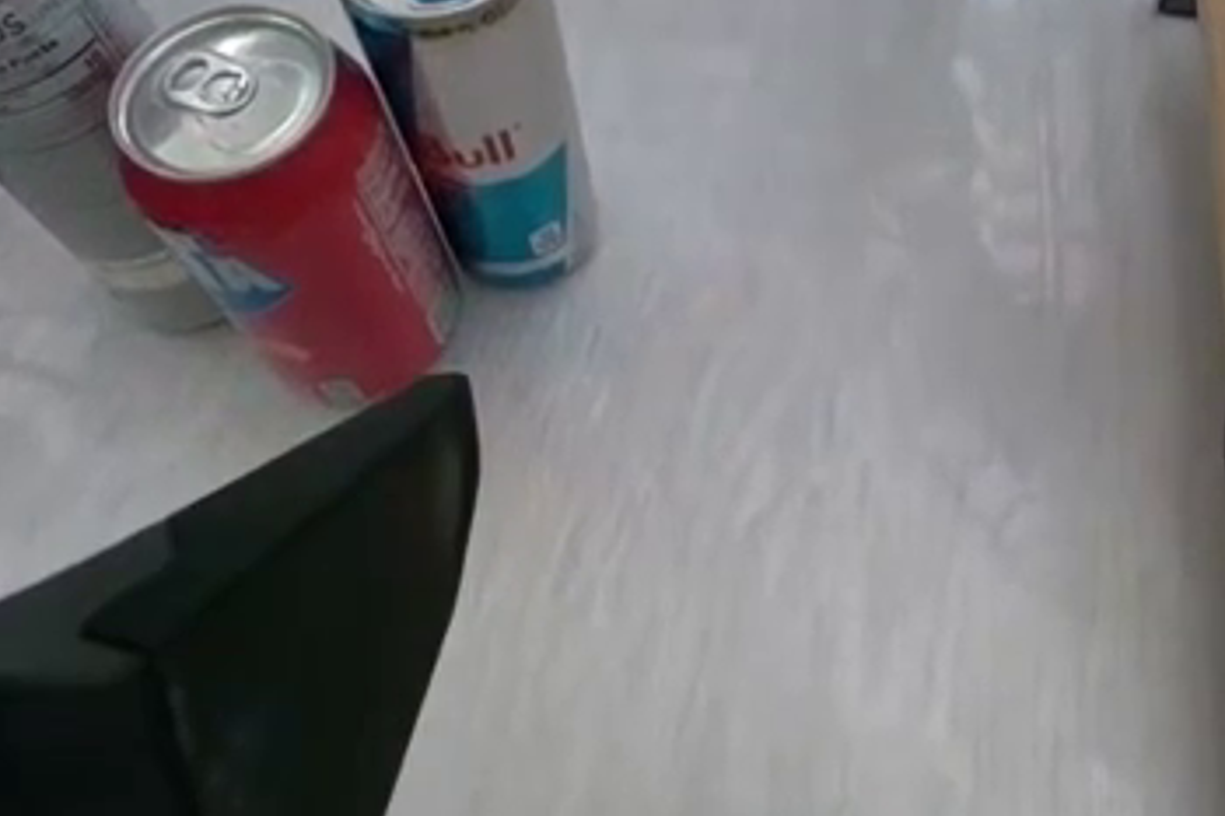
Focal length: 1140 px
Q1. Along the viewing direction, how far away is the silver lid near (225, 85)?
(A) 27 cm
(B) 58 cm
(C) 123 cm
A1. A

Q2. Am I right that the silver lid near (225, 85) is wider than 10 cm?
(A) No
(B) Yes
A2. A

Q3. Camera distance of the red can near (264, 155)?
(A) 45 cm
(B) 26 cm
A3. B

